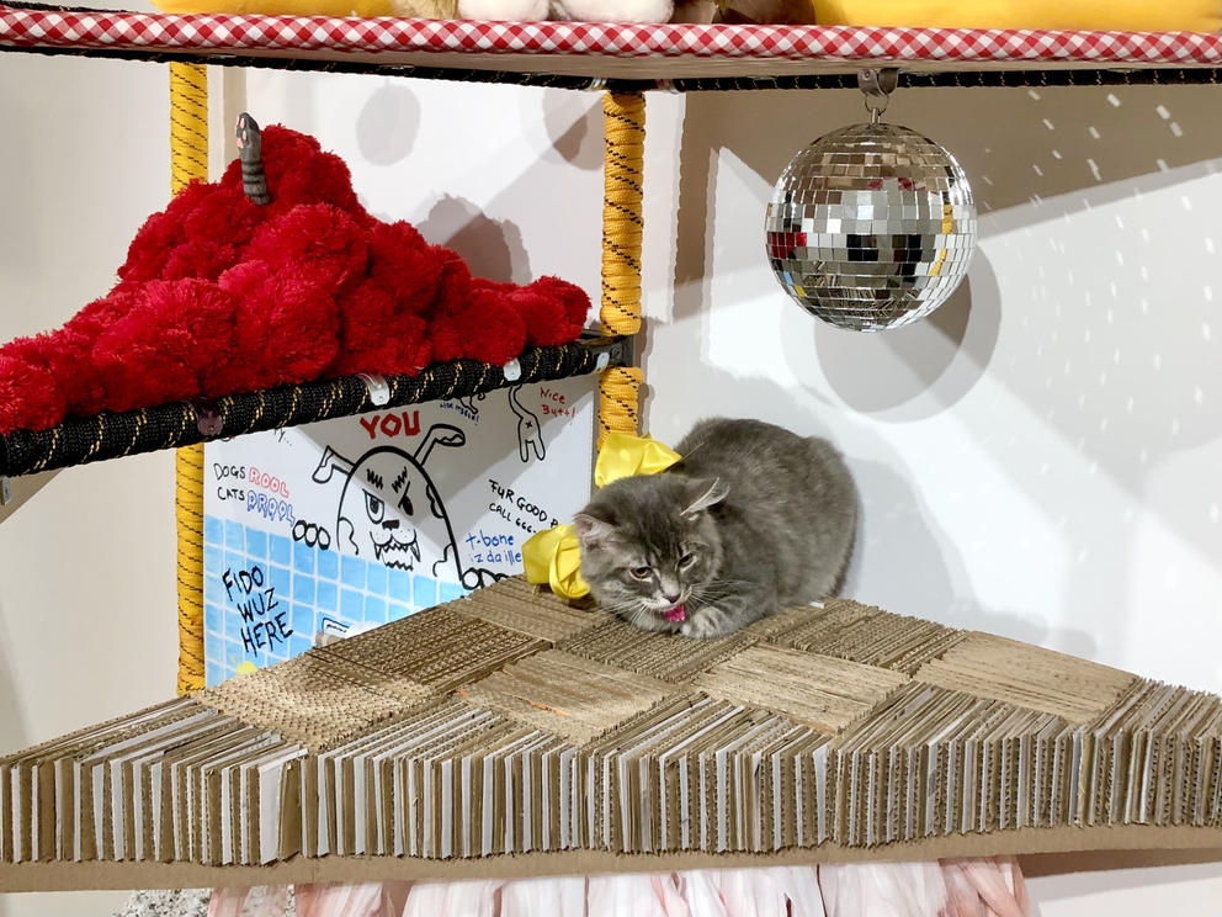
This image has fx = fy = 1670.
What's the actual width across the disco ball? Tell me briefly.
Answer: Something like 0.18 m.
depth from camera for the whiteboard sign
Answer in a sentence.
Answer: It's 2.19 m away.
Quick check: how far is the whiteboard sign located at (381, 514) from the yellow satin bow located at (562, 539)? Tell me briefly.
Answer: Straight line: 0.52 m.
